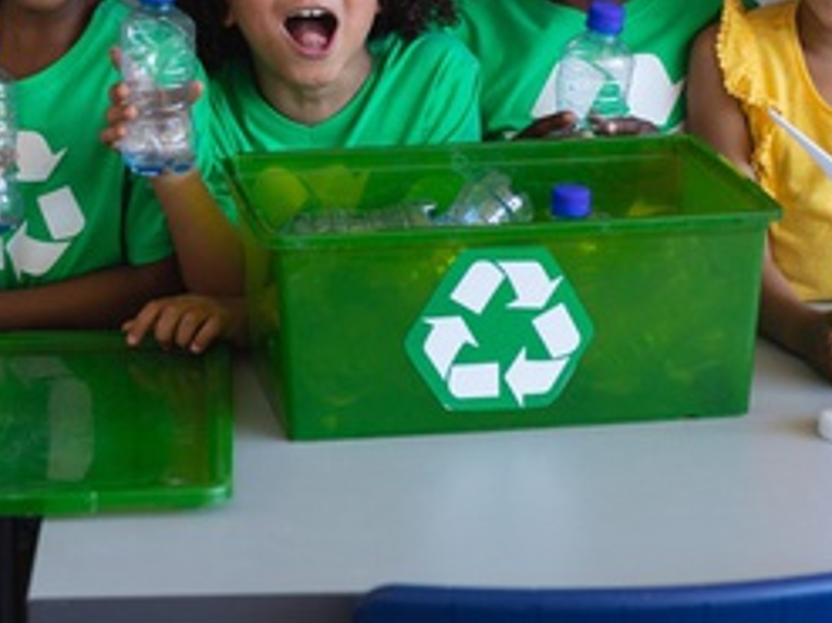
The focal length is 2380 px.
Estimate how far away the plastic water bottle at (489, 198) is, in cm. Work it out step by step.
Endpoints: (436, 217), (530, 214)
Physical span: about 8.2 cm
Span in pixels = sqrt((530 - 436)^2 + (217 - 214)^2) = 94 px
Depth = focal length * physical span / span in pixels = 2380 * 8.2 / 94 = 207.6 cm
